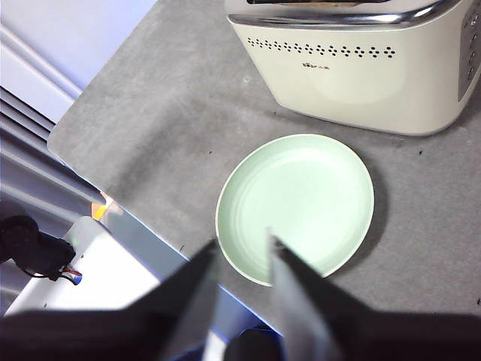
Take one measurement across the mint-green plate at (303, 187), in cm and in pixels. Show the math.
Physical size ≈ 19.2 cm
Edges: (216, 221), (373, 194)
Size in pixels = √((373 - 216)² + (221 - 194)²) = 159 px
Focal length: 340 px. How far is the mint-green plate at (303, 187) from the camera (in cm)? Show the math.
Depth = focal length · physical size / size in pixels = 340 · 19.2 / 159 = 41.1 cm
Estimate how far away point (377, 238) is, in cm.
36.5
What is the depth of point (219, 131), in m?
0.555
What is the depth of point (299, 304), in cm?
8.9
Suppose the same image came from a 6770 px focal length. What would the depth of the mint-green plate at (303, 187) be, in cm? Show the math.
Depth = focal length · physical size / size in pixels = 6770 · 19.2 / 159 = 817.5 cm
